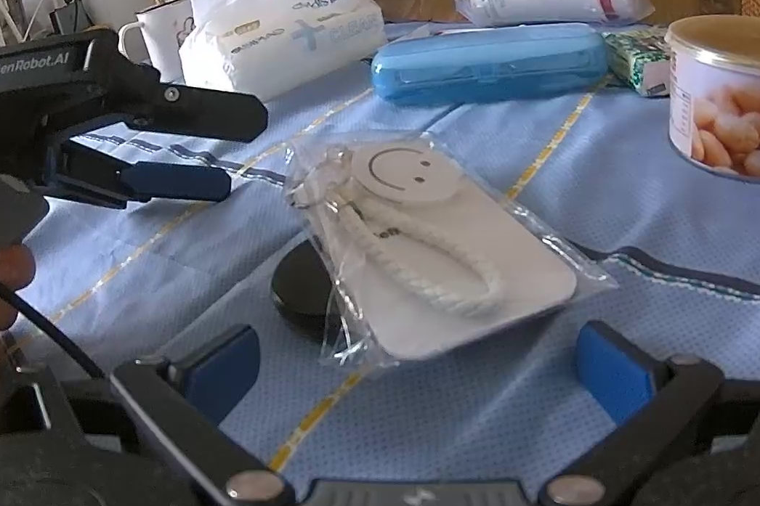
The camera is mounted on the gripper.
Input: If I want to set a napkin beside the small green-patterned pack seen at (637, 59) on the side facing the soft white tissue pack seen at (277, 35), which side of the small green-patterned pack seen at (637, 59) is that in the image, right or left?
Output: left
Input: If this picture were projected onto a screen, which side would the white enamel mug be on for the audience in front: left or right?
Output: left
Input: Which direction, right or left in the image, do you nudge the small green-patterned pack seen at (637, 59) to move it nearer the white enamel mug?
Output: left
